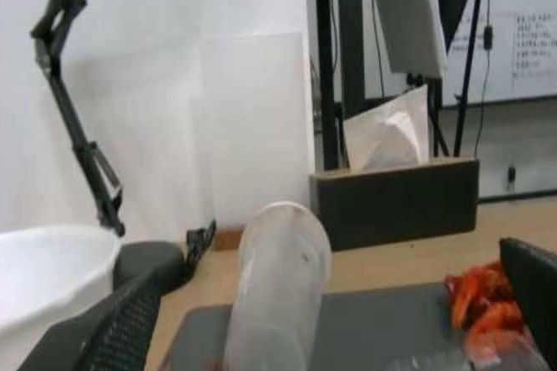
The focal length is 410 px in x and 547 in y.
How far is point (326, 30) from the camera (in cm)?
119.9
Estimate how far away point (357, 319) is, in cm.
39.9
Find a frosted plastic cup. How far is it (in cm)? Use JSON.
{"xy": [274, 307], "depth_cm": 29.1}
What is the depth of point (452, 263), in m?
0.497
